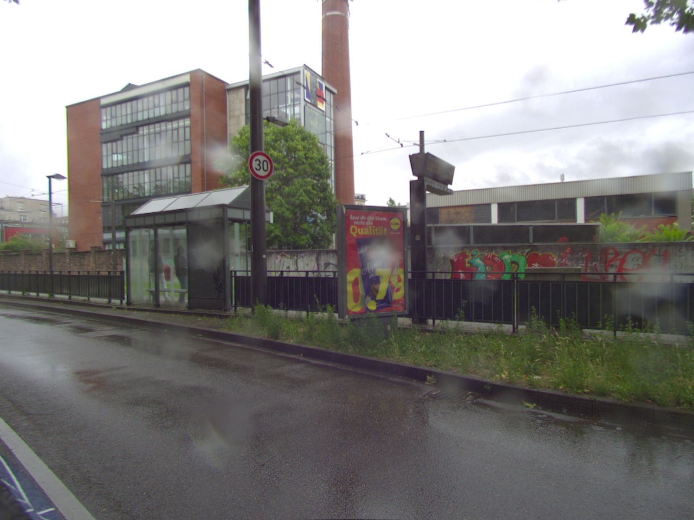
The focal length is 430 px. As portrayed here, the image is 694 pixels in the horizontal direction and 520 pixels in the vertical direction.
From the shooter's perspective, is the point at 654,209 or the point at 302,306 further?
the point at 654,209

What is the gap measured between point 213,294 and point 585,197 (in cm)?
1846

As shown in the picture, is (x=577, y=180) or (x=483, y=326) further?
(x=577, y=180)

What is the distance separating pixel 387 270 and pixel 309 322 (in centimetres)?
165

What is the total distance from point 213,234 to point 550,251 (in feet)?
39.5

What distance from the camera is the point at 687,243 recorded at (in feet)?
48.9

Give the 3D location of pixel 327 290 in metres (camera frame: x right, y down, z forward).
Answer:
(-0.41, 0.63, 9.02)

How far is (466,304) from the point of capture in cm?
753

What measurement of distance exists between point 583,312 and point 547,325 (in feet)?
2.76

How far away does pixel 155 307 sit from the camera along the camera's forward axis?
12020mm

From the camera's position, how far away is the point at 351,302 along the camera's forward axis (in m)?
7.13

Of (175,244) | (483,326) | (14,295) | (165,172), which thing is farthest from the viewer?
(165,172)

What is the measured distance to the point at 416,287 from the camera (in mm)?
7945

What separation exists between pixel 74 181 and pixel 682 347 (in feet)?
174

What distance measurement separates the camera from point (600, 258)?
1548cm

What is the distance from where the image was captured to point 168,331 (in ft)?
31.7

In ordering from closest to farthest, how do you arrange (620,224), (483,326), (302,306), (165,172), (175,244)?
(483,326)
(302,306)
(175,244)
(620,224)
(165,172)

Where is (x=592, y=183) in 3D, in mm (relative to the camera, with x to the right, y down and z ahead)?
(11847, -3622, 20726)

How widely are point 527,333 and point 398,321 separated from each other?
206 centimetres

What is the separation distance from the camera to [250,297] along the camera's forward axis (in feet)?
33.1

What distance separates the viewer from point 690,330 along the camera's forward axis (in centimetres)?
544

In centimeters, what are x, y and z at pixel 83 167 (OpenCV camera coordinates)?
(-2745, -937, 4541)

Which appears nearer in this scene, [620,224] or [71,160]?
[620,224]
